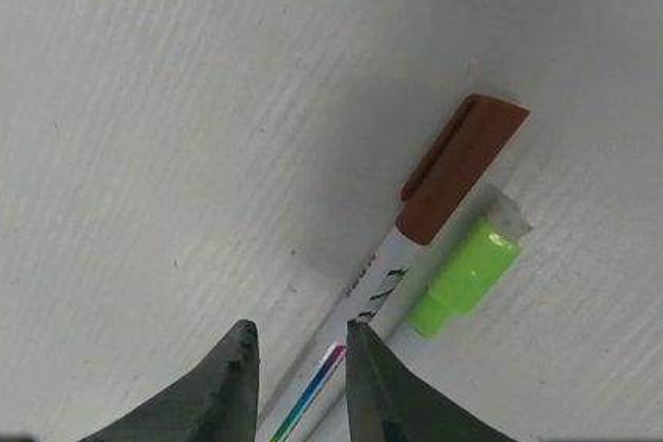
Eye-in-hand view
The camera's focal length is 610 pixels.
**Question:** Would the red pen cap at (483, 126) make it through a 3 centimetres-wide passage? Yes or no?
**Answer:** Yes.

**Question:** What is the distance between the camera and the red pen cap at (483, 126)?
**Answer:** Somewhere near 14.9 centimetres.

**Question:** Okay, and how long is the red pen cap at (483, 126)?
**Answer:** It's about 4.1 centimetres long.

